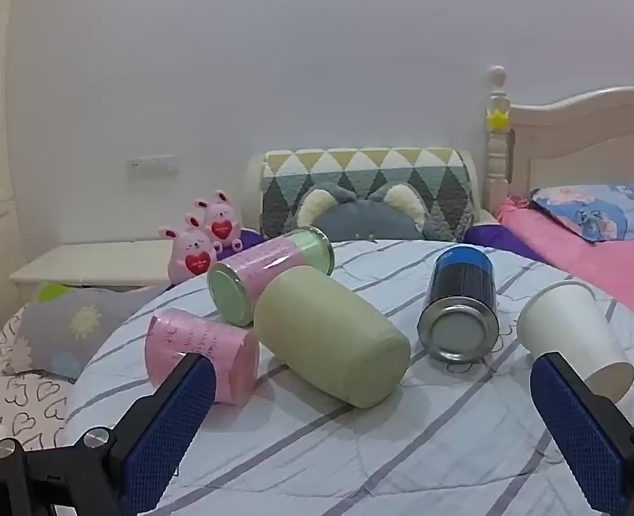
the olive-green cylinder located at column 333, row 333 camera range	25.0 centimeters
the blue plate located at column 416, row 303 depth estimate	No blue plate visible
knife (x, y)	Not in view
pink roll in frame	Yes
